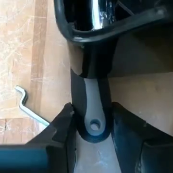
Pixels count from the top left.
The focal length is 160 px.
Please report the distance between the lens and the grey tool handle at (92, 113).
[a] 5.5 inches
[b] 2.2 inches
[c] 1.4 inches
[d] 3.5 inches
d
